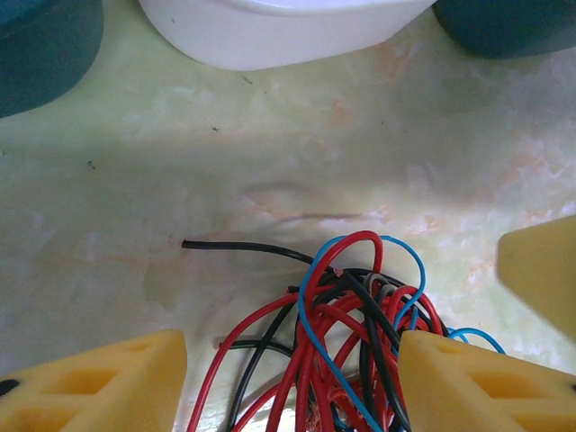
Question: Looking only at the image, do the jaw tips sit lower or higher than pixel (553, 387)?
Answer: higher

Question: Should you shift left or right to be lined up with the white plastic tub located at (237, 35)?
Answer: left

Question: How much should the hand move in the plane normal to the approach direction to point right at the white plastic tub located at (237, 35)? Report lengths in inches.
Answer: left: 0.8, up: 2.7

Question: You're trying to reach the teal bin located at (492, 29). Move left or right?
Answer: right

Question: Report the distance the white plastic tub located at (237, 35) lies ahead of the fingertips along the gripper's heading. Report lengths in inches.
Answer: 2.8

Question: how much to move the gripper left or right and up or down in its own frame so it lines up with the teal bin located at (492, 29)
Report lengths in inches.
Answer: right: 4.3, up: 2.7

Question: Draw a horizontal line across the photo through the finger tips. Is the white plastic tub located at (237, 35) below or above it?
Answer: above

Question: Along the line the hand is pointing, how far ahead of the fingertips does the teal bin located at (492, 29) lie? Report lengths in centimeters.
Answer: 15.3

